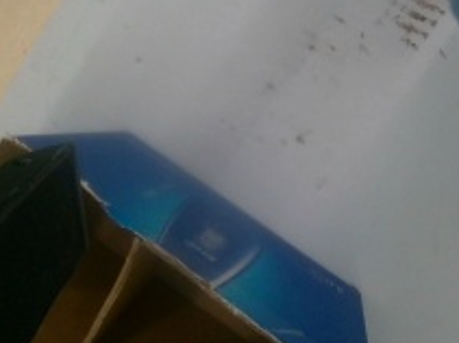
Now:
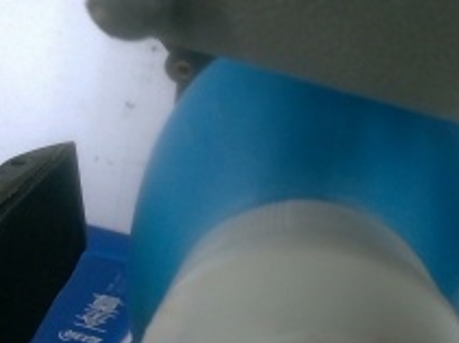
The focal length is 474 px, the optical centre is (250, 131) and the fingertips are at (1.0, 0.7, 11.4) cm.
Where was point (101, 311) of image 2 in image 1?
[212, 240]
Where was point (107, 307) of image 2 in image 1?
[216, 239]
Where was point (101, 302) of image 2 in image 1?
[211, 234]
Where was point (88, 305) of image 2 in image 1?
[202, 232]
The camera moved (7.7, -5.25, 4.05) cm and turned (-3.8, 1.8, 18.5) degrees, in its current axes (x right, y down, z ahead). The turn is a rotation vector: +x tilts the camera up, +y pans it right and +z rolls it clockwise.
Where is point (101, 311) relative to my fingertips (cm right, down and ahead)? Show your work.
Same point in image 1: (212, 240)
Lens distortion: small
Corrected for the turn = (212, 240) rotated by (3.8, -1.8, -18.5) degrees = (229, 217)
Parallax in x = 229 - 101 = 128 px
Pixels from centre = 229 - 250 = -21 px
Depth = (focal length * move right - pixels from centre * move ahead) / parallax = (474 * 7.7 - (-21) * 4.05) / 128 = (3649.8 - (-85.05)) / 128 = 3734.85 / 128 = 29.2 cm
Right of the camera ~ -9.3 cm
Down from the camera ~ 11.2 cm
Offset = (right, down, depth) - fingertips = (-9.3, 11.2, 29.2) - (1.0, 0.7, 11.4) = (-10.3, 10.5, 17.8) cm
If I closed now, would that point be between the fingertips? no
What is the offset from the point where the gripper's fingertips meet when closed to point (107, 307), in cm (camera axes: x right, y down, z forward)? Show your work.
Same point in image 1: (216, 239)
Lens distortion: small
Corrected for the turn = (216, 239) rotated by (3.8, -1.8, -18.5) degrees = (232, 215)
Parallax in x = 232 - 107 = 125 px
Pixels from centre = 232 - 250 = -18 px
Depth = (focal length * move right - pixels from centre * move ahead) / parallax = (474 * 7.7 - (-18) * 4.05) / 125 = (3649.8 - (-72.9)) / 125 = 3722.7 / 125 = 29.8 cm
Right of the camera ~ -9.1 cm
Down from the camera ~ 11.2 cm
Offset = (right, down, depth) - fingertips = (-9.1, 11.2, 29.8) - (1.0, 0.7, 11.4) = (-10.1, 10.5, 18.4) cm
If I closed now, would that point be between the fingertips? no
